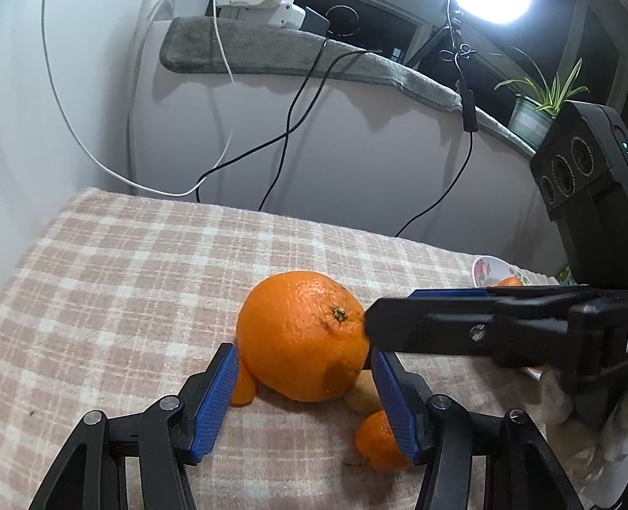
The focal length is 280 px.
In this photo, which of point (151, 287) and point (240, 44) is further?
point (240, 44)

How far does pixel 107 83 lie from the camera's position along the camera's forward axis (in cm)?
22.1

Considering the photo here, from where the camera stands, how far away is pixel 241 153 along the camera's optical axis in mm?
386

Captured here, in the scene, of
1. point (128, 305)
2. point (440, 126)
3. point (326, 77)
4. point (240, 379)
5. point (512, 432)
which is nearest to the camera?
point (512, 432)

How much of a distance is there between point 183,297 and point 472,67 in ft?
2.198

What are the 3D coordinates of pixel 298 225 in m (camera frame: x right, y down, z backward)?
(-0.015, -0.028, -0.267)

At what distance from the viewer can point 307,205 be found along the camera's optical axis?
45.9 centimetres

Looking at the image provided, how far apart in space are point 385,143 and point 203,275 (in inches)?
13.33

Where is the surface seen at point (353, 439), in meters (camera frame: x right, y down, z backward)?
(0.023, 0.104, -0.131)

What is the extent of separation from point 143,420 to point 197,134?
39.0 cm

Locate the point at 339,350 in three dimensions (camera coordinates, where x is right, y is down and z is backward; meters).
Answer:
(0.012, 0.044, -0.123)

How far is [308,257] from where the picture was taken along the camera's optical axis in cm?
23.7

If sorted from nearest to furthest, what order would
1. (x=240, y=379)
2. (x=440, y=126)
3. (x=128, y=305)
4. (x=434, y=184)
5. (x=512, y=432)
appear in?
(x=512, y=432) < (x=240, y=379) < (x=128, y=305) < (x=440, y=126) < (x=434, y=184)

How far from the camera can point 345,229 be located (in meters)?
0.297

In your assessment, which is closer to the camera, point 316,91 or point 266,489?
point 266,489

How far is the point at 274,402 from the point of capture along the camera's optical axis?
0.137m

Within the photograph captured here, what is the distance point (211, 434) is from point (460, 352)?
82mm

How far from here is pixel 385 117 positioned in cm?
36.9

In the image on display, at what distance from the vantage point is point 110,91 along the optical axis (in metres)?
0.234

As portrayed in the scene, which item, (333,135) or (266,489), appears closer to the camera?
(266,489)

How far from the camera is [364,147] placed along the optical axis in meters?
0.400

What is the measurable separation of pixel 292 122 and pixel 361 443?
38.3 cm

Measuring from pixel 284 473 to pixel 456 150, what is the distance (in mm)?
492
